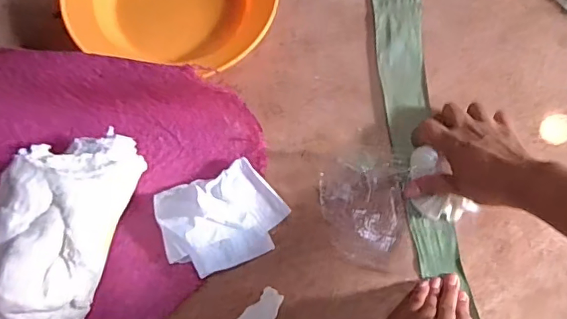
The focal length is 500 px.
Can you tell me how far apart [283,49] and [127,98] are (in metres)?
0.172

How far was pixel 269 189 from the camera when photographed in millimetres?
508

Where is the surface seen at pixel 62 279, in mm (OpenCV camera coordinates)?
(-182, 103, 447)

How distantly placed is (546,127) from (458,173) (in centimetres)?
14.0

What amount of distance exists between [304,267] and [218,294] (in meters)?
0.088

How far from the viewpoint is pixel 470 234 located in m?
0.486

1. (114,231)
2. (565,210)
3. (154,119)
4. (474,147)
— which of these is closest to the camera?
(565,210)

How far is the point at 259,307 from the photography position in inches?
18.01

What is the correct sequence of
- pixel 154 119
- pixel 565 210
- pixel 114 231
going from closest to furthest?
pixel 565 210 < pixel 114 231 < pixel 154 119

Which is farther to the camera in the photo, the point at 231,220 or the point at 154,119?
the point at 154,119

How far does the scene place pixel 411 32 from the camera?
0.563 metres

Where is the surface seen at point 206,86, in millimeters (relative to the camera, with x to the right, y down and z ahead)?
(-70, -68, 503)

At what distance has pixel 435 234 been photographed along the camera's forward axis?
490 millimetres

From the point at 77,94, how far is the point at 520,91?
464 mm

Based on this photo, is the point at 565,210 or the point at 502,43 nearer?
the point at 565,210

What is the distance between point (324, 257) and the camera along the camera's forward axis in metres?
0.495

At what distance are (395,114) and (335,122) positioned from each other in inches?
2.57

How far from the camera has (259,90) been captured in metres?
0.562

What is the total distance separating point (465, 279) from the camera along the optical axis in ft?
1.546

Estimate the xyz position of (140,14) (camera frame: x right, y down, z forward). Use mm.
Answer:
(-154, -160, 610)

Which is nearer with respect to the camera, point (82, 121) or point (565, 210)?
point (565, 210)

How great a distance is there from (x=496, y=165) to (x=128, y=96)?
1.199 ft

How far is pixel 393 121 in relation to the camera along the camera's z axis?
531 mm
